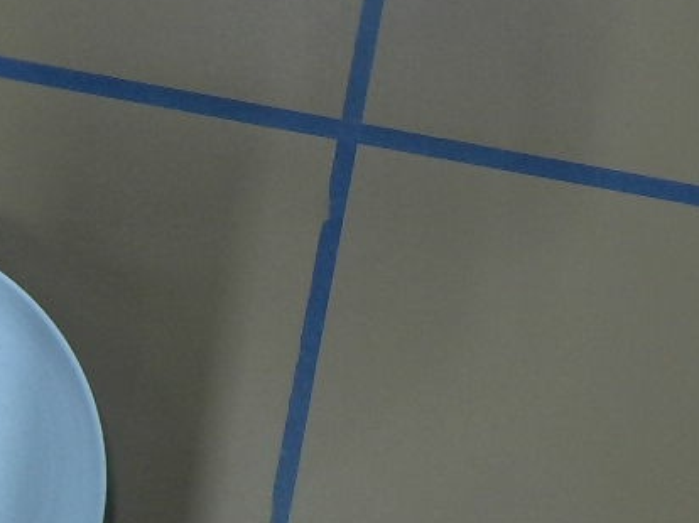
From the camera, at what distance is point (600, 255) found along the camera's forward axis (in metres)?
0.382

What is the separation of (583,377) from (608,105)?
0.133m

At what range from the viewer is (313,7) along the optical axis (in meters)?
0.379

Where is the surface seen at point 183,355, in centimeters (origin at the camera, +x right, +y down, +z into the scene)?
(-8.0, 4.5, 37.4)

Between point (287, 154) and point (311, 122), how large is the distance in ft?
0.063

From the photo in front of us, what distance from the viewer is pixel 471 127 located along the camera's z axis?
0.381m

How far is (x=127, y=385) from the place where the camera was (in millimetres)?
373

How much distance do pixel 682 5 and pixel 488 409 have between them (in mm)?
220

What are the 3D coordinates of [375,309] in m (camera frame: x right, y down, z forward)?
(0.013, 0.023, 0.377)

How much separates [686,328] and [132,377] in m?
0.270

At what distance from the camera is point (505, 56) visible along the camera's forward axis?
382 millimetres

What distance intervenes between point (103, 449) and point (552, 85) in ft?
0.890

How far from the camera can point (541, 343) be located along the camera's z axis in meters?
0.380

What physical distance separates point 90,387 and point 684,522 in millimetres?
295

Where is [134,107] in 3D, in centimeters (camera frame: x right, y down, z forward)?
(-10.4, -7.4, 37.5)

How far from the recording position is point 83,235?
1.225 ft

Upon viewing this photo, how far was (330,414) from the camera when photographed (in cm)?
37.5

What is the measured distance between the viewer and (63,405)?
360mm
